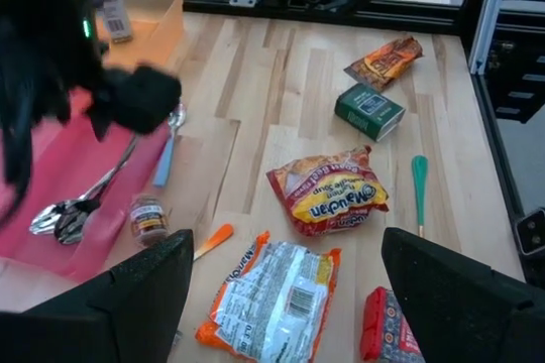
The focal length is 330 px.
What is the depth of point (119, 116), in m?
0.275
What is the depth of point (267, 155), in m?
0.460
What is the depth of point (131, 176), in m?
0.391
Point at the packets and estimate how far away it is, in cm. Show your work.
Pixel: (271, 301)
Endpoints: (224, 284), (326, 314)
Size in the image = sqrt((326 - 224)^2 + (314 - 284)^2) = 106 px
Actual size: about 10.4 cm
Distance = focal length * actual size / size in the image = 330 * 10.4 / 106 = 32.4 cm
